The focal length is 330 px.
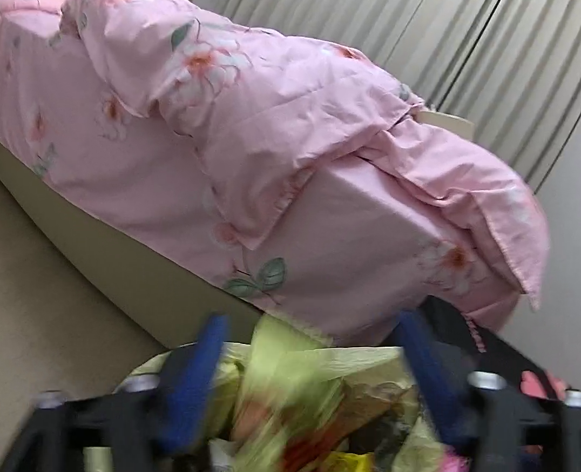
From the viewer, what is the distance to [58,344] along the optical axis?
1.920 ft

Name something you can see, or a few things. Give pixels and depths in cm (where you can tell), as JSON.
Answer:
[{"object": "pink quilt", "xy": [260, 108], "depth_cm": 36.2}, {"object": "green snack wrapper", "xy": [282, 443]}]

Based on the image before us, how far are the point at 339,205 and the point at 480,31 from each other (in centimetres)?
206.1

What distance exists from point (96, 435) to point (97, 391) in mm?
669

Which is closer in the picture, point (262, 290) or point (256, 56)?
point (256, 56)

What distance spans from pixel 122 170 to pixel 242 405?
0.489 m

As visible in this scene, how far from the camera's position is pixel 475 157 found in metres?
0.426

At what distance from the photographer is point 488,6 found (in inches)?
58.35

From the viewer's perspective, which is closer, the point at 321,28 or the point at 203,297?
the point at 203,297

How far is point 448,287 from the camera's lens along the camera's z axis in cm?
42.7

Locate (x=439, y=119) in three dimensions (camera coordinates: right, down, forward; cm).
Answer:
(27.7, -22.0, 55.0)

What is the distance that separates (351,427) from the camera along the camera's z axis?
0.754 ft

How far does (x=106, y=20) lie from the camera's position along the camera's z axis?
0.410m

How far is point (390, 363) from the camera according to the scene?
232 mm

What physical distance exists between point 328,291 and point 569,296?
131.9 cm

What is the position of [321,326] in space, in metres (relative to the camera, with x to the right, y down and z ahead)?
(0.048, 0.143, 0.511)

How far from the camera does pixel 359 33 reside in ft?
6.158

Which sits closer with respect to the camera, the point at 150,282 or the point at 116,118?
the point at 116,118
